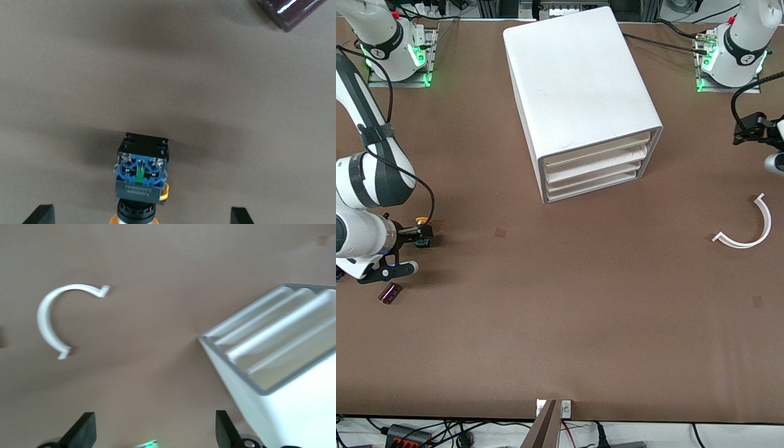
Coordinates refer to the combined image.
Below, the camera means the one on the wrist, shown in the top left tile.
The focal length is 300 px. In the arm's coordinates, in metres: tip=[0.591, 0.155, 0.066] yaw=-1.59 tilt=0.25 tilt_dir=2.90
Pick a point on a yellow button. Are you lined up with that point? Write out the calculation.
Yellow button: pixel (137, 197)
Going straight down, the gripper lands at: (151, 169)
Offset right in the picture ≈ -0.011 m
Offset up in the picture ≈ -0.022 m
Picture right, in the arm's axes = (cos(yaw), sin(yaw)) = (cos(-1.59), sin(-1.59)) = (-0.019, -1.000)
Picture up, in the arm's axes = (-sin(yaw), cos(yaw)) = (1.000, -0.019)
Move = offset right * picture right + offset up * picture up = -0.011 * (-0.019, -1.000) + (-0.022) * (1.000, -0.019) = (-0.022, 0.011) m
Target = tip + move = (0.591, 0.155) + (-0.022, 0.011) = (0.569, 0.166) m
Distance to move = sqrt((-0.022)^2 + 0.011^2) = 0.025 m
Lined up (within 0.02 m)? 0.025 >= 0.02, so no
